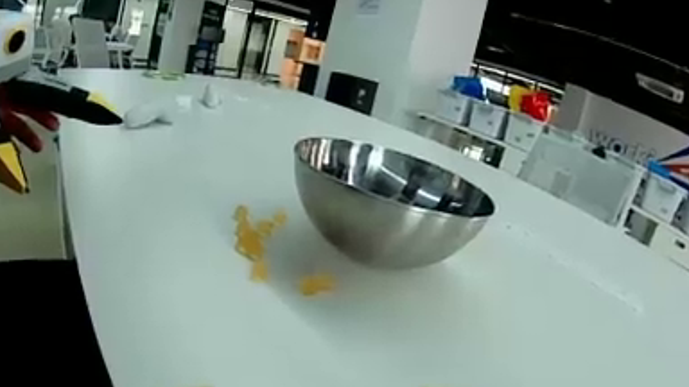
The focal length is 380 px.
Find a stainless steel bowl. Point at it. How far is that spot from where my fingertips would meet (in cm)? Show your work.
Where the fingertips would meet: pixel (345, 367), depth ≈ 12.8 cm
Stainless steel bowl: pixel (393, 210), depth ≈ 27.5 cm
Forward = object depth - fingertip depth = 27.5 - 12.8 = 14.7 cm
Right of the fingertips ≈ 4.8 cm
Down from the fingertips ≈ -5.7 cm
Distance = √(forward² + right² + down²) = √(14.7² + 4.8² + (-5.7)²) = 16.5 cm
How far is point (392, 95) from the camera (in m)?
3.03
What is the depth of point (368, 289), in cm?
32.3
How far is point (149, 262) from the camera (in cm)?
28.5
